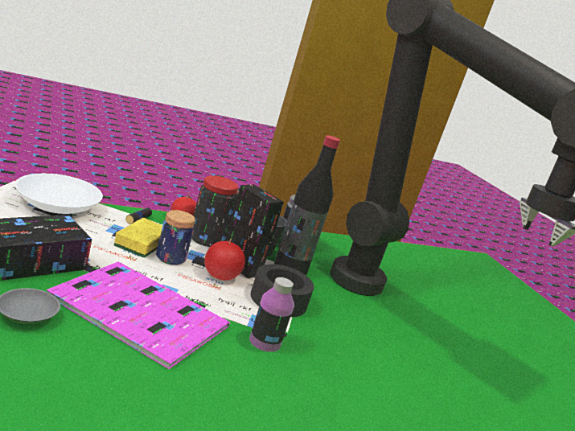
<question>distance camera the bowl at pixel x=58, y=193
a: 8.6 feet
b: 4.2 feet
c: 2.1 feet
d: 17.5 feet</question>
<answer>b</answer>
<question>What's the distance to the box at pixel x=28, y=246 from the camera position?
a: 3.1 feet
b: 1.5 feet</question>
<answer>a</answer>
<question>Compute the depth of the point at x=334, y=271 in camera coordinates.
a: 3.0 feet
b: 4.2 feet</question>
<answer>b</answer>
<question>I'd like the distance from the camera to the battery at pixel x=138, y=215.
a: 1.3 feet
b: 4.1 feet
c: 2.0 feet
d: 2.9 feet</question>
<answer>b</answer>
<question>Find the depth of the sponge at pixel x=139, y=237.
a: 3.7 feet
b: 7.0 feet</question>
<answer>a</answer>
